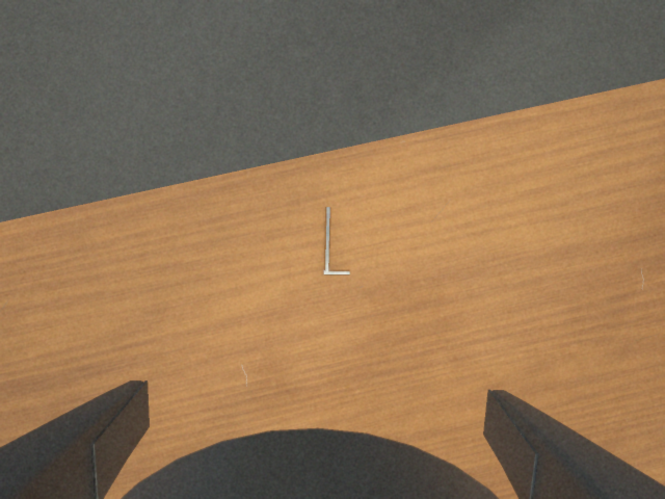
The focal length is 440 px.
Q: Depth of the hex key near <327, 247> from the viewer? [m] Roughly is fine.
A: About 0.28 m
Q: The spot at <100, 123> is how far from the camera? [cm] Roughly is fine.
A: About 26 cm
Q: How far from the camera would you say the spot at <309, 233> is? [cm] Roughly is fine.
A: About 28 cm
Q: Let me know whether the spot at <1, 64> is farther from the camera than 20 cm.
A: Yes
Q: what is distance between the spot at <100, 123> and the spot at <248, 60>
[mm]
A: About 96 mm
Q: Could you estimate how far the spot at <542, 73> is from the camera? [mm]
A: About 281 mm
